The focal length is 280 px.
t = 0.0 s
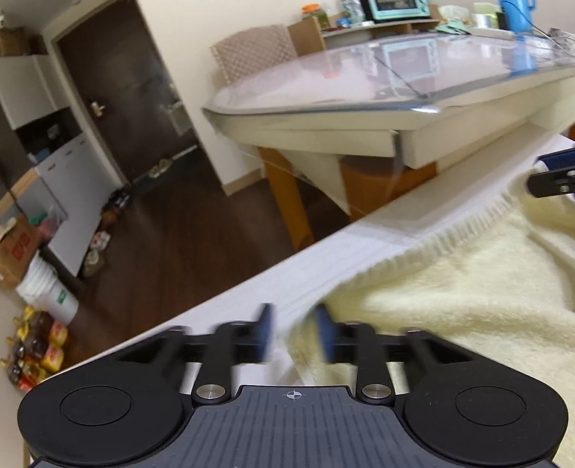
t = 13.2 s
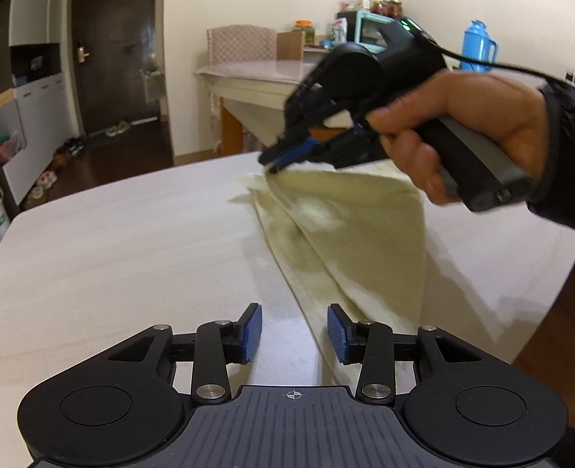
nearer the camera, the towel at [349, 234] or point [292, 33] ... The towel at [349, 234].
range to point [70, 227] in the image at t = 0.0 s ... 1.65 m.
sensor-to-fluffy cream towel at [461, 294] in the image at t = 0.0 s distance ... 0.16 m.
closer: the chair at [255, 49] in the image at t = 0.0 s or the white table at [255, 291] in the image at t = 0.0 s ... The white table.
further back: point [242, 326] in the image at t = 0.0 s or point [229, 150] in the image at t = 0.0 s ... Point [229, 150] in the image at t = 0.0 s.
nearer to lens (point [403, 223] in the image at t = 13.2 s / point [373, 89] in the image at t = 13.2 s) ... Point [373, 89] in the image at t = 13.2 s.
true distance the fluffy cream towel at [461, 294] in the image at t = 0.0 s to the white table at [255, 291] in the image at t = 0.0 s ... 0.16 m.
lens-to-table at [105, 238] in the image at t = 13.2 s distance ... 0.24 m.
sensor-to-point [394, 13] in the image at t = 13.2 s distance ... 1.38 m.
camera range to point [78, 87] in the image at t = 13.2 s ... 2.14 m.
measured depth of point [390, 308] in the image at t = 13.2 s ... 0.19 m.
